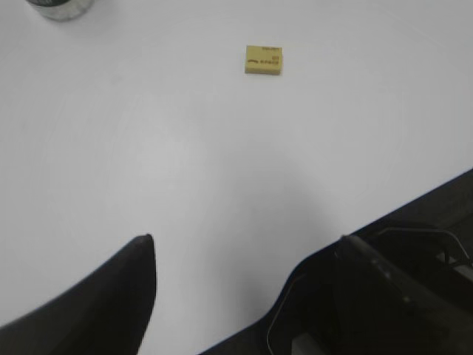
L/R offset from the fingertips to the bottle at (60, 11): left by 15.7 centimetres
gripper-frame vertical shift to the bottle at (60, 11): up by 8.5 centimetres
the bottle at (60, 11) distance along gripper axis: 24.4 centimetres
